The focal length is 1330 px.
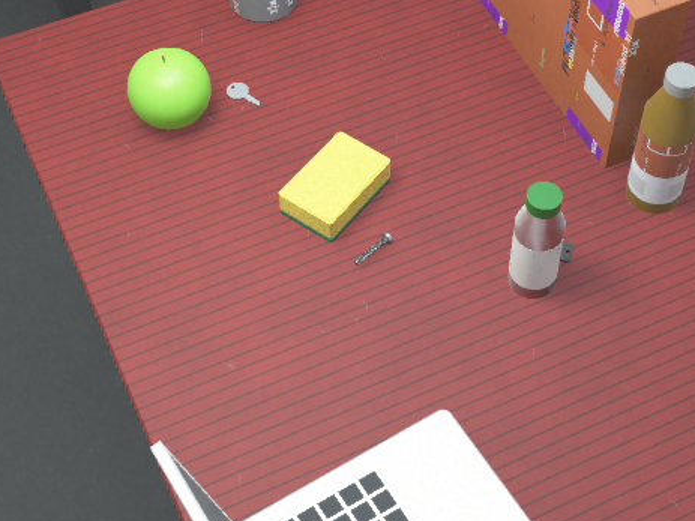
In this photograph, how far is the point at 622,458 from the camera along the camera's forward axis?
3.591 ft

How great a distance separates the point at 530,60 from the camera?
1.341 metres

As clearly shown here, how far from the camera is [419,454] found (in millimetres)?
1089

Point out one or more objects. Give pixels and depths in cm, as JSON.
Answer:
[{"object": "sponge", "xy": [335, 186], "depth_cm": 122.7}]

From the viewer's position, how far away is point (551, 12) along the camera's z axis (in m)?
1.255

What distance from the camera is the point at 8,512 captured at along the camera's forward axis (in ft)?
6.546

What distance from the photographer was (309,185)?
4.031ft

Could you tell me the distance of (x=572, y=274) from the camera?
3.945 feet
